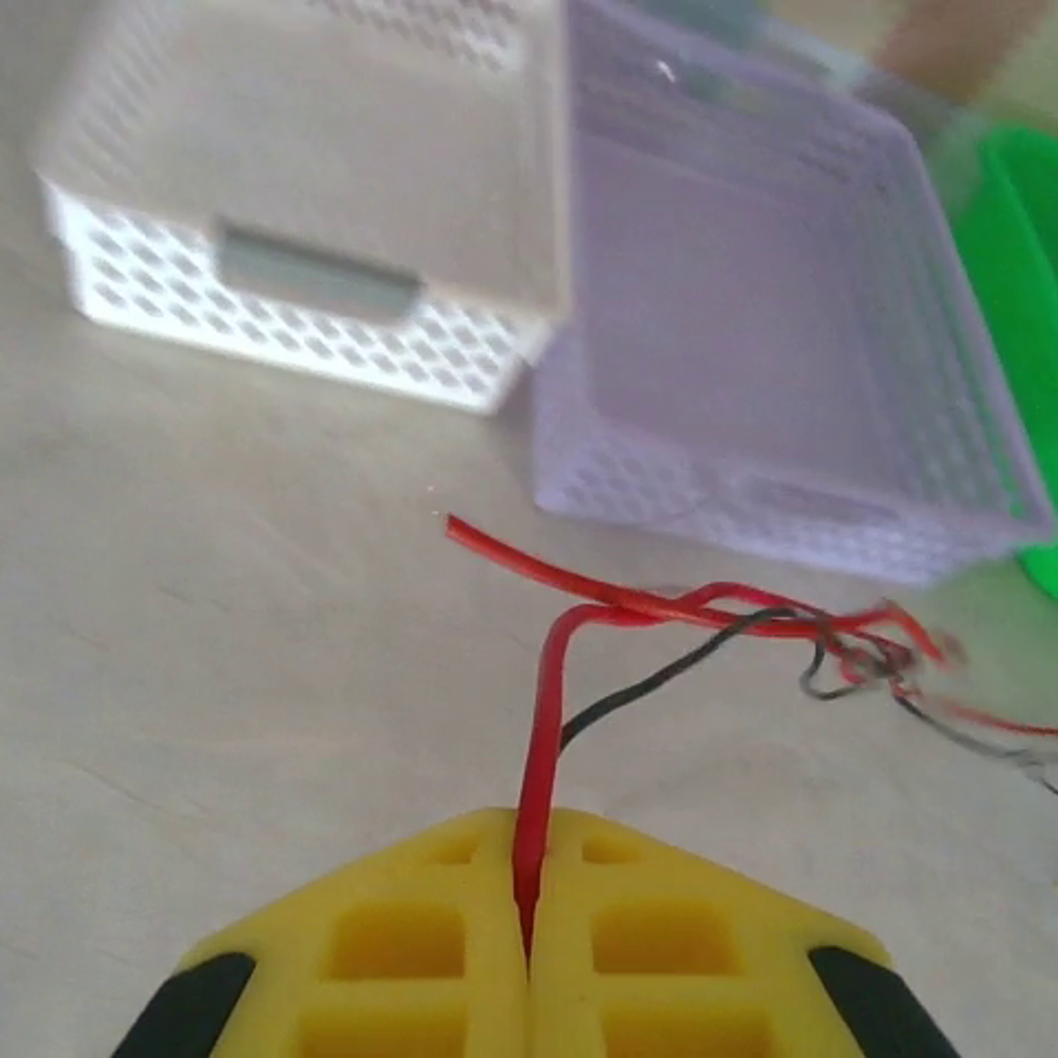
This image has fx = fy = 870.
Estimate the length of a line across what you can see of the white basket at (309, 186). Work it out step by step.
Physical span ~ 21.7 cm
Edge pixels: (49, 206), (565, 206)
Span in pixels = 565 - 49 = 516 px
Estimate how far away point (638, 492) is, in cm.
39.1
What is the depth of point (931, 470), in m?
0.493
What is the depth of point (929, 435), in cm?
50.1
